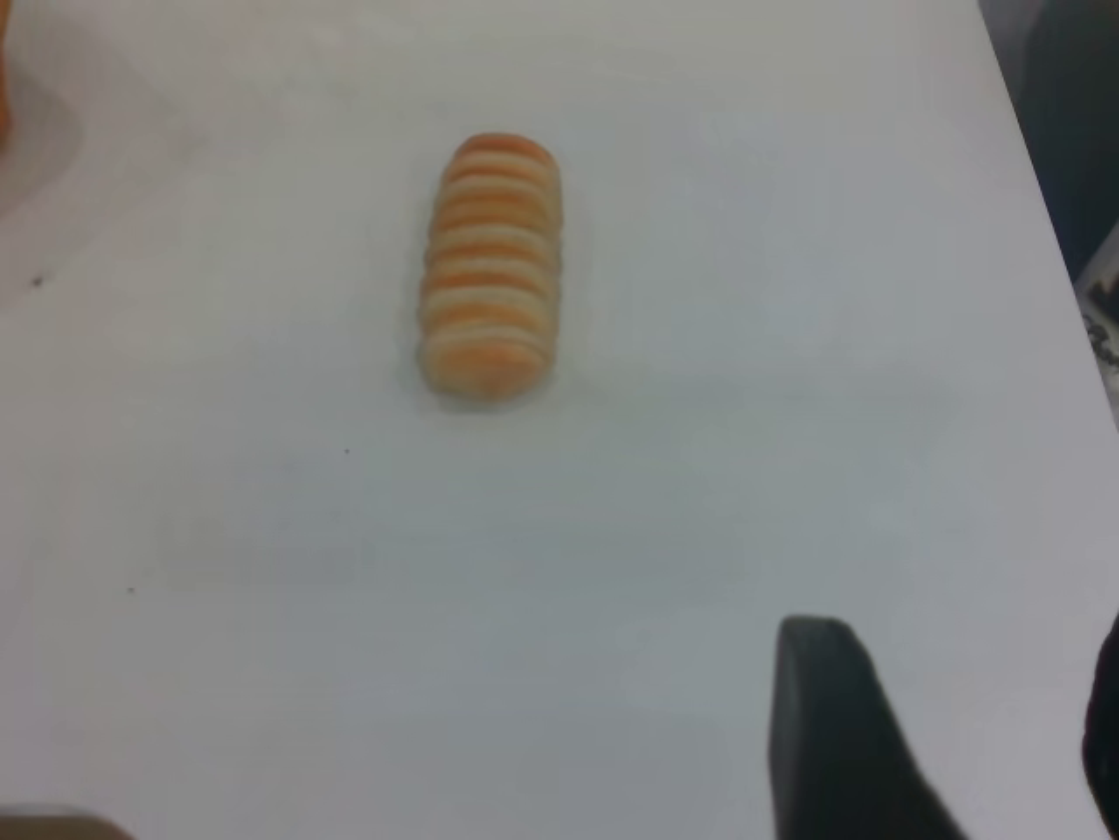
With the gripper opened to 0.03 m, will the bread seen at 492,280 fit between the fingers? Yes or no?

No.

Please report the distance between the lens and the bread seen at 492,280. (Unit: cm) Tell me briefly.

The bread seen at 492,280 lies at roughly 47 cm from the camera.

